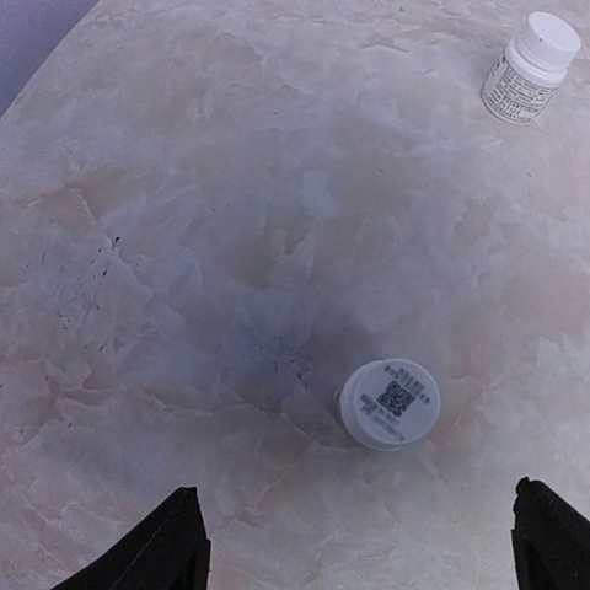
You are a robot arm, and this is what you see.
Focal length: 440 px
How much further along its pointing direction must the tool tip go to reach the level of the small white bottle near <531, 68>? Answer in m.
0.141 m

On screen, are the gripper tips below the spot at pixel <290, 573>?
no

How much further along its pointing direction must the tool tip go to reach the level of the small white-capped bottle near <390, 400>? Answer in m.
0.031 m

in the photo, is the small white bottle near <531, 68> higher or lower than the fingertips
higher

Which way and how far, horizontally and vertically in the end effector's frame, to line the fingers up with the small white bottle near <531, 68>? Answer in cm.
8.3 cm to the right, then 10.7 cm up

